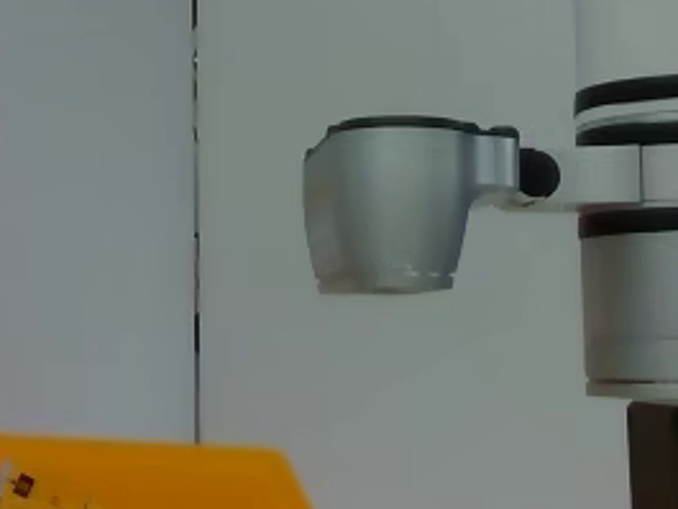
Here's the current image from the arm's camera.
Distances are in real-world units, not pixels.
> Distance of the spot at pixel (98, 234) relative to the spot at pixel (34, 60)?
4.3 in.
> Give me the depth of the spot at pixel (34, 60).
30.6 in.
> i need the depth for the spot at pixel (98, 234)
33.0 in.
